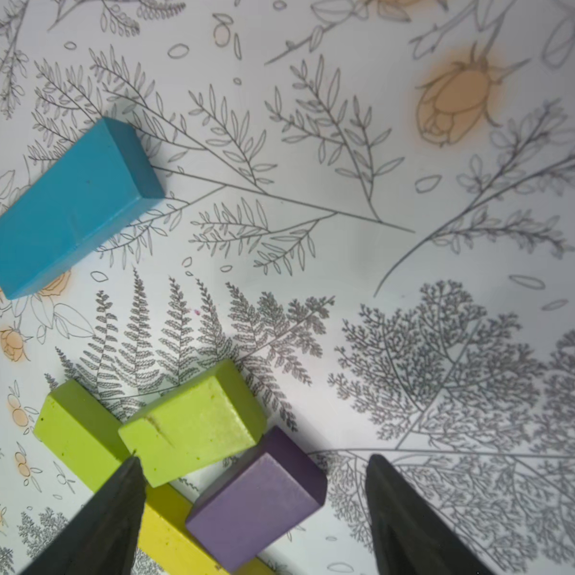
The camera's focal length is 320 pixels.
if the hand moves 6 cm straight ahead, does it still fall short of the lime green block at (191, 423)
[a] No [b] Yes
a
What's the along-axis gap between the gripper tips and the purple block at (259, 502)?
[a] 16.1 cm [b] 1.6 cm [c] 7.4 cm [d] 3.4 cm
b
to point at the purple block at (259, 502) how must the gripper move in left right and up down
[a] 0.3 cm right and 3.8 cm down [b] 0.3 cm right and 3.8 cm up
a
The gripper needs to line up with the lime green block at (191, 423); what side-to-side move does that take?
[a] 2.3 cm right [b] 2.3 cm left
b
